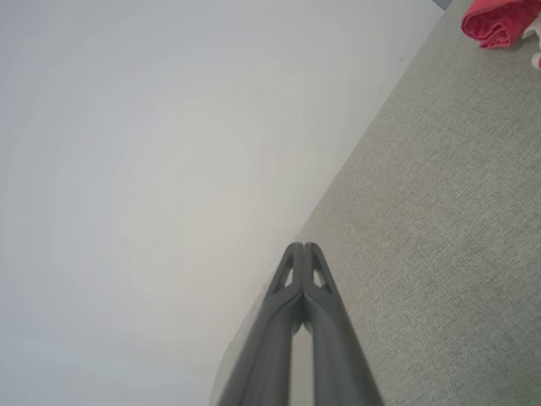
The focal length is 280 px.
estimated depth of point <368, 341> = 21.3 cm
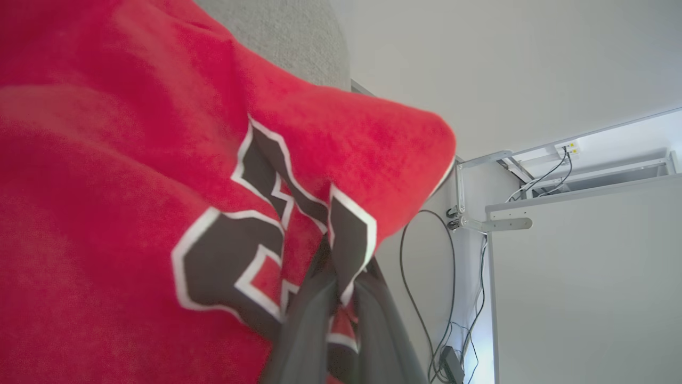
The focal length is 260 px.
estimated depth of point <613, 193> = 67.9 cm
